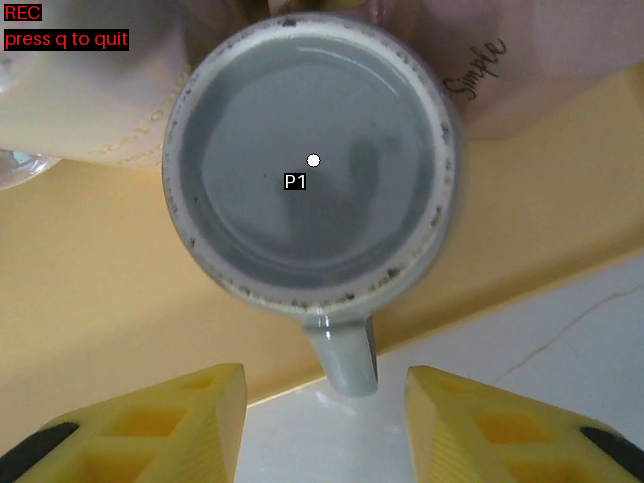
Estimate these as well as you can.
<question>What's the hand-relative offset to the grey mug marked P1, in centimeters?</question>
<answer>0.3 to the left, 5.3 up and 0.1 forward</answer>
